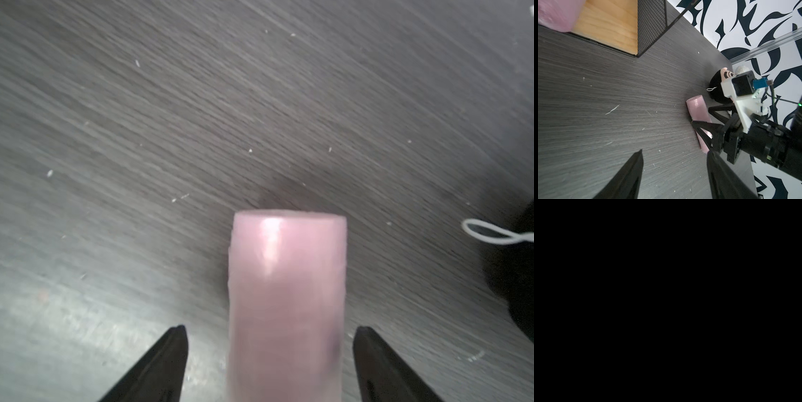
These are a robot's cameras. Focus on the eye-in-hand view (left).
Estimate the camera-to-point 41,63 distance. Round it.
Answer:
11 centimetres.
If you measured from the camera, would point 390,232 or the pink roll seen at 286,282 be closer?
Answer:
The pink roll seen at 286,282.
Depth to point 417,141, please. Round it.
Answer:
14 centimetres.
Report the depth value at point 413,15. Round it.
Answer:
14 centimetres.
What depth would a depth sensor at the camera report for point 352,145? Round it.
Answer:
13 centimetres.
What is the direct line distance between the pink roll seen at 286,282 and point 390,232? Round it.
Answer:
9 centimetres.
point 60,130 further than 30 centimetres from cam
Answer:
No.
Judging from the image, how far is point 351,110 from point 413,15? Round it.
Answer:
7 centimetres.
